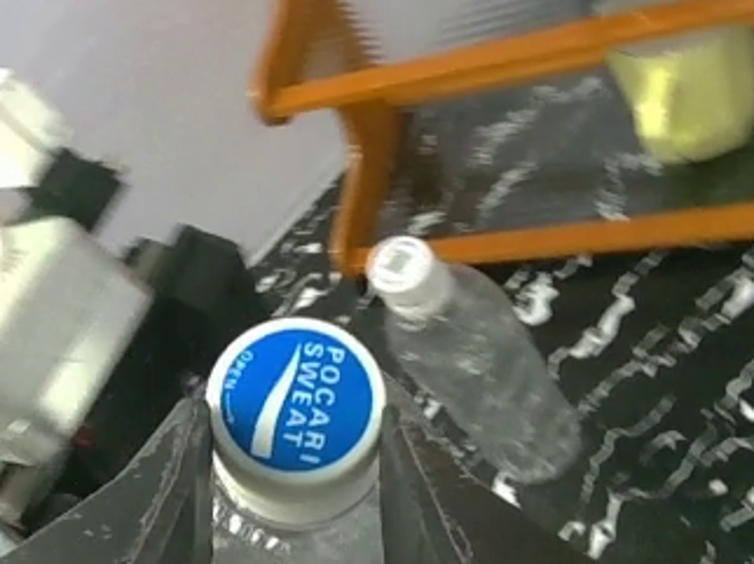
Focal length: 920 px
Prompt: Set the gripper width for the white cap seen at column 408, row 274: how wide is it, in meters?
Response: 0.041 m

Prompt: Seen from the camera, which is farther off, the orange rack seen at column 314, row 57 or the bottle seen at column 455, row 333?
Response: the orange rack

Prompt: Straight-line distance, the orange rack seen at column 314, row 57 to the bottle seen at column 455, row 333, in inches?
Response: 11.5 in

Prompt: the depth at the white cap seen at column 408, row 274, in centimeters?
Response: 41.1 cm

